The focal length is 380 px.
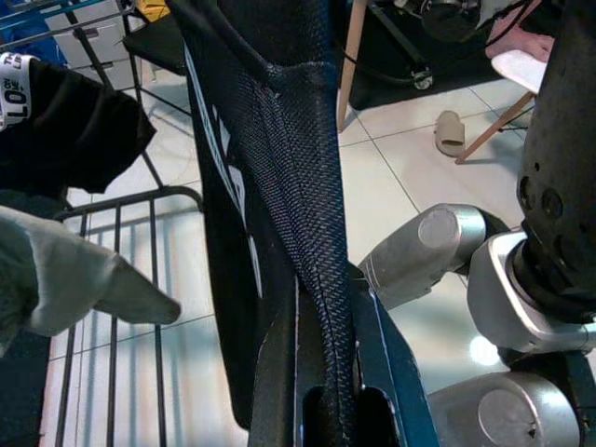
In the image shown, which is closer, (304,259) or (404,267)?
(304,259)

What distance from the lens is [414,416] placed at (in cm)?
6.1

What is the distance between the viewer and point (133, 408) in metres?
0.90

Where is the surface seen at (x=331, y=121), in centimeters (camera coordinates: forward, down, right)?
(7.5, -2.0, 0.6)

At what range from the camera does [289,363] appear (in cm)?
6.7

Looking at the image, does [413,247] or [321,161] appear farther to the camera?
[413,247]

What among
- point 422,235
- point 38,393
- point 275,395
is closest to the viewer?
point 275,395

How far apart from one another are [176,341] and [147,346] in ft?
0.25

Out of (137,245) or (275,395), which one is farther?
(137,245)

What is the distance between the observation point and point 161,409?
87.0 centimetres

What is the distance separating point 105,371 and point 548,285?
102.3cm

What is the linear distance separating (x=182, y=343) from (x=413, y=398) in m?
1.04

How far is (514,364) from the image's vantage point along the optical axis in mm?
362

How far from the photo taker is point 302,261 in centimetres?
7.7

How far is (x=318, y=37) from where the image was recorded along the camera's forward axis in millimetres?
81

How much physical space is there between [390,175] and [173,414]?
1.01 meters

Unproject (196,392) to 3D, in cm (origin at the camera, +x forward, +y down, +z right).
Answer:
(92.4, 41.6, -25.3)

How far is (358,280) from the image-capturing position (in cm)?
8.2

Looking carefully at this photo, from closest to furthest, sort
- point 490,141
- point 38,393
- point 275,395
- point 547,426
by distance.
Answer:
1. point 275,395
2. point 547,426
3. point 38,393
4. point 490,141

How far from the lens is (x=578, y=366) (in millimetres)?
327

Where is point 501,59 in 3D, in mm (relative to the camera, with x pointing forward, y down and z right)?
(1015, -436, 538)

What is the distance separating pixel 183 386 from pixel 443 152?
1191 mm

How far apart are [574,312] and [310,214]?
307 millimetres
